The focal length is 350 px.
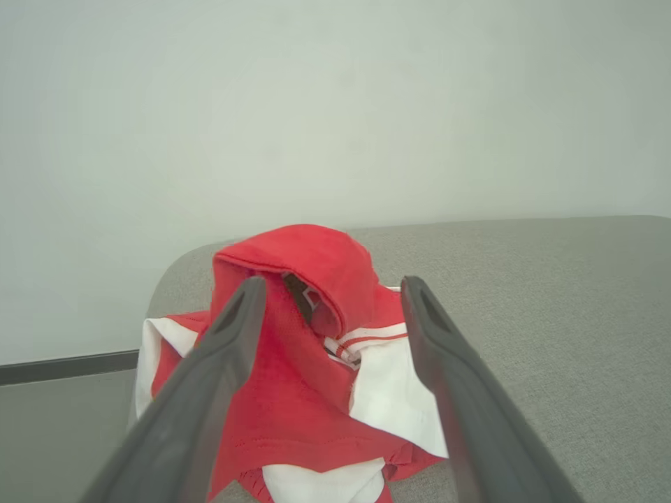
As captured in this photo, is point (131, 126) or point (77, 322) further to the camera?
point (77, 322)

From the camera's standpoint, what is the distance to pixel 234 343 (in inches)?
3.34

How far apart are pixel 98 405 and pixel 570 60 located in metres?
0.925

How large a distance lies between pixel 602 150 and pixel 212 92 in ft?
2.014

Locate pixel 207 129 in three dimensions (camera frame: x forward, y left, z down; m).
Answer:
(0.457, 0.163, -0.156)

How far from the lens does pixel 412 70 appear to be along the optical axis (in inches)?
17.88

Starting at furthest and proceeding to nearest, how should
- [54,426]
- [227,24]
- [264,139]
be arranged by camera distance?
[54,426] → [264,139] → [227,24]

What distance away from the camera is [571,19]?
17.41 inches

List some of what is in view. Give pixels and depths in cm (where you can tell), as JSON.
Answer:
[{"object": "seat", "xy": [597, 314], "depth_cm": 36.9}, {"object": "clothing", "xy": [312, 363]}]

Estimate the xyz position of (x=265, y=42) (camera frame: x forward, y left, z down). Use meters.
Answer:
(0.414, 0.080, -0.240)

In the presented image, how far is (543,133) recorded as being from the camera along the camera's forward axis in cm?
53.2

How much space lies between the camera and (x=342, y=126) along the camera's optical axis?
18.93 inches

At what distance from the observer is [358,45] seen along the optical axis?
0.429m

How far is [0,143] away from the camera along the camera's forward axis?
42.3cm

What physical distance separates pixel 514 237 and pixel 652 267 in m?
0.200

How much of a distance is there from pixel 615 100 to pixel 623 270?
27.1cm

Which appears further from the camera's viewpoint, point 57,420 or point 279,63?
point 57,420

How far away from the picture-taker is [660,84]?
51.6cm
